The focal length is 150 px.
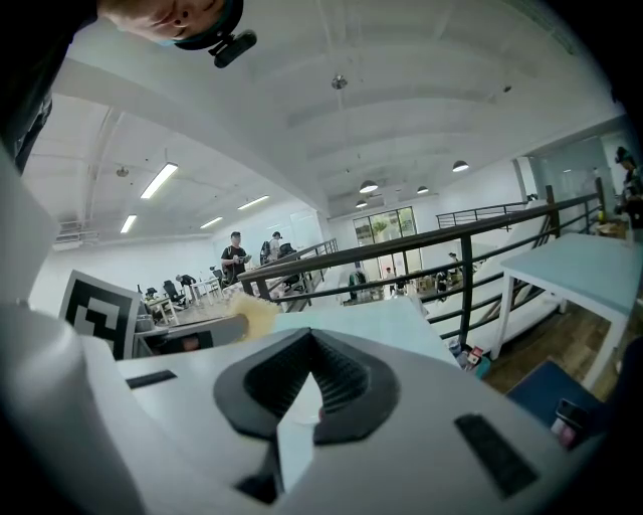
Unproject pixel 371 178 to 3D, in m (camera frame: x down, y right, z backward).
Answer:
(-3.046, 2.218, -5.316)

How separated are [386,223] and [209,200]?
6.376 meters

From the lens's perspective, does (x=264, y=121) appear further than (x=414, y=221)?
No

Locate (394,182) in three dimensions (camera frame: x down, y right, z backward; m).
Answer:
(-2.956, 3.187, -5.278)

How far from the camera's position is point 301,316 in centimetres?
75.3

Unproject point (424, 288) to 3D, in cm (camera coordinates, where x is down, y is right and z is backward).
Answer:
(91.8, 324.4, -385.1)

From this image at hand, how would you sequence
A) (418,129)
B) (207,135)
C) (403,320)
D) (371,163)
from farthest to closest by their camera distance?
(371,163) > (418,129) > (207,135) > (403,320)

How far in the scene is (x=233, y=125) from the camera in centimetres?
99.0

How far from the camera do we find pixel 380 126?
2.776 meters

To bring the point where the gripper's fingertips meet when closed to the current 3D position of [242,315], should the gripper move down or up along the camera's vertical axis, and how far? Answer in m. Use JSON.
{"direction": "down", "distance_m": 0.024}

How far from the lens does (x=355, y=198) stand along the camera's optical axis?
581.3 centimetres

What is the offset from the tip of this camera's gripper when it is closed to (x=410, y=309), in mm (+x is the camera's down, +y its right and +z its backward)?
(160, 398, -433)

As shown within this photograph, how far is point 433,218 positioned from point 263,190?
657.0 cm

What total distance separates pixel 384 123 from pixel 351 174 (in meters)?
2.262

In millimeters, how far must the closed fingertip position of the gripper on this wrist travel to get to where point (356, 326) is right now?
522

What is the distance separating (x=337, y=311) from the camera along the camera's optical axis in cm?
71.5

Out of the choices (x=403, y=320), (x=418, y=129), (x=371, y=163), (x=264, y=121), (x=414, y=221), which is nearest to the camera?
(x=403, y=320)

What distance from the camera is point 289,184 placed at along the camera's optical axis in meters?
2.335

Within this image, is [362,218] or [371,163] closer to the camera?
[371,163]

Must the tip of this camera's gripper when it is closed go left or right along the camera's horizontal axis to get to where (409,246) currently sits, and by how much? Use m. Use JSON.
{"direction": "right", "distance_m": 0.532}

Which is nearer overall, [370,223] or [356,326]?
[356,326]

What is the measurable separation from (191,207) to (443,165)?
30.166 ft

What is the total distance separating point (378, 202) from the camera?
222.71 inches

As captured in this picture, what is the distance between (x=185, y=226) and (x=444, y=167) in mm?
9990

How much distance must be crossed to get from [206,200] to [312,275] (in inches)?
165.08

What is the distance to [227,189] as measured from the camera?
13.191ft

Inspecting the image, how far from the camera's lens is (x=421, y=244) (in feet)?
2.423
